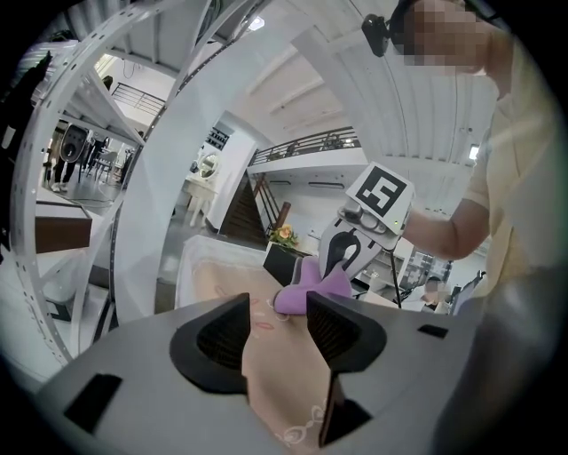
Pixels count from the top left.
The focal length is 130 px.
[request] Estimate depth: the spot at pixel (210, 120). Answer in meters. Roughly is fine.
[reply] 0.46 m
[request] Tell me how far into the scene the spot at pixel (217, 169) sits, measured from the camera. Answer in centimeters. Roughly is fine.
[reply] 261 cm
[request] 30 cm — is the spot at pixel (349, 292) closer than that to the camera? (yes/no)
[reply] yes
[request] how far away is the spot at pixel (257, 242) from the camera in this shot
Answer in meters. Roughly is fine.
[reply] 3.48 m
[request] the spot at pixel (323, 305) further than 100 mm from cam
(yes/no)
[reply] no
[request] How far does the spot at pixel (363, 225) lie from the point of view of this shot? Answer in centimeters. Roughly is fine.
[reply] 18 cm
